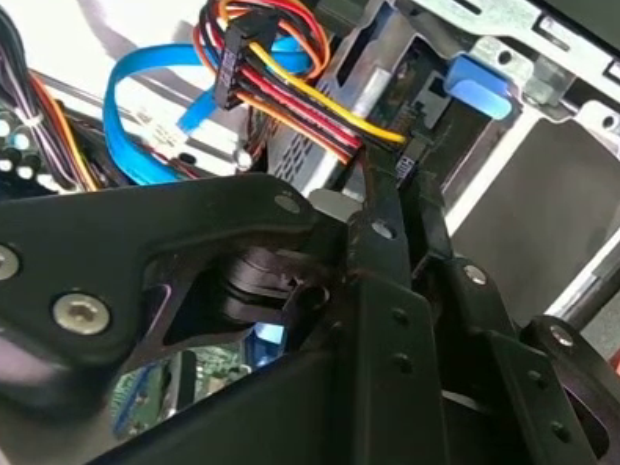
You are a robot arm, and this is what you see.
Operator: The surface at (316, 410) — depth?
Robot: around 80 mm
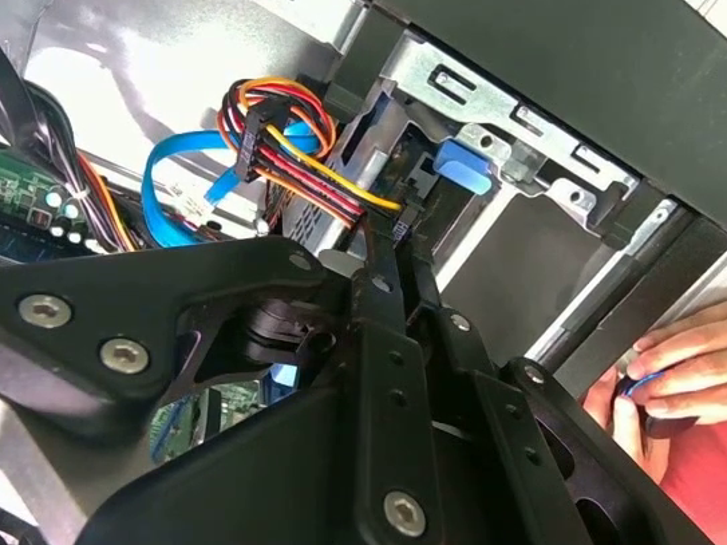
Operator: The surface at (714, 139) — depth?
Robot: around 143 mm
